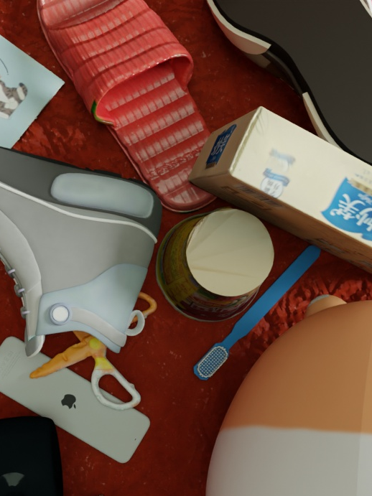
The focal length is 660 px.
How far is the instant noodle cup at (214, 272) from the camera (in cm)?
55.1
